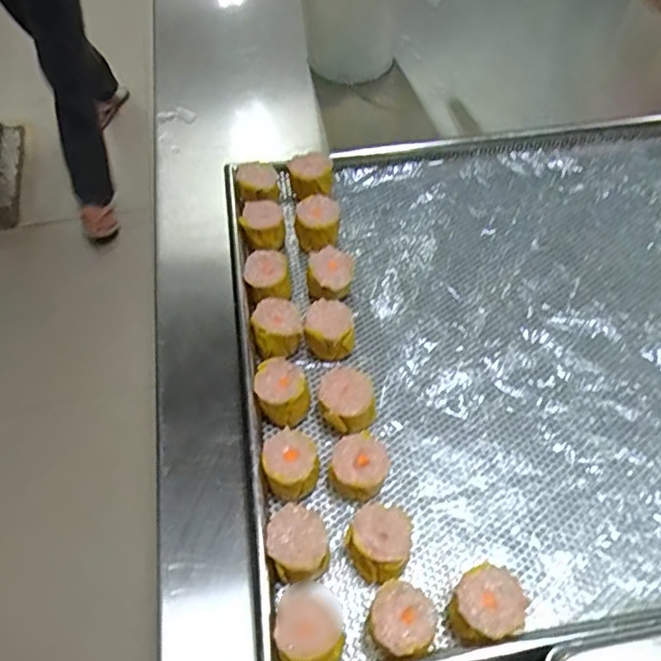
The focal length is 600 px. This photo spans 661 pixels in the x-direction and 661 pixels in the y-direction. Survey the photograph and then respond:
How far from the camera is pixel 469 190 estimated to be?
54.0 cm

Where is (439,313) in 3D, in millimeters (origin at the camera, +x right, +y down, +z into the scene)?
(84, -13, 466)

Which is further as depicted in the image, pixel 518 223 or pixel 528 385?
pixel 518 223

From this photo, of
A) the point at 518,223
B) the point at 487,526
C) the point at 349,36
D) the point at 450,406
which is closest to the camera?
the point at 487,526

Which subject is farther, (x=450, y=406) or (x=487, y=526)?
(x=450, y=406)

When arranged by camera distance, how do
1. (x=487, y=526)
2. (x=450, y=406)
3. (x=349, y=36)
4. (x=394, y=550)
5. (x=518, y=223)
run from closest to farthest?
1. (x=394, y=550)
2. (x=487, y=526)
3. (x=450, y=406)
4. (x=518, y=223)
5. (x=349, y=36)

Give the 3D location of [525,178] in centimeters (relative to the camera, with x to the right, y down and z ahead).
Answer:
(17.7, -13.8, 54.6)

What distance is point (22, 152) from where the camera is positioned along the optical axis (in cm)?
208.1

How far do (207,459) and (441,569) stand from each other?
16.6 cm

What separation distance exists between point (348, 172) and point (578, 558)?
365 millimetres

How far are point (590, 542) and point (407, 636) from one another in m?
0.132

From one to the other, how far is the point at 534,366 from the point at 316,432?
0.544 ft

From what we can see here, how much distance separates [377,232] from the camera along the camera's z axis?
51.9 centimetres

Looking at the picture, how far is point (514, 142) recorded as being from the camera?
56.1 centimetres

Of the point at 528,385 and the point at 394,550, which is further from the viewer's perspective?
the point at 528,385

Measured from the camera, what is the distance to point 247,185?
1.694 feet

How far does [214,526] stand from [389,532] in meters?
0.112

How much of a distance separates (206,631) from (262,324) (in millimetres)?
199

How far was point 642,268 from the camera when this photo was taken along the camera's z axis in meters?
0.485

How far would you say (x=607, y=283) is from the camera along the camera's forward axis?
0.480m

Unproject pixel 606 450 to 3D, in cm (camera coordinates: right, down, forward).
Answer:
(18.2, 7.9, 39.7)

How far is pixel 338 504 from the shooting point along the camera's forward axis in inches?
15.15

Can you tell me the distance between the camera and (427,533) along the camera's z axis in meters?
0.370
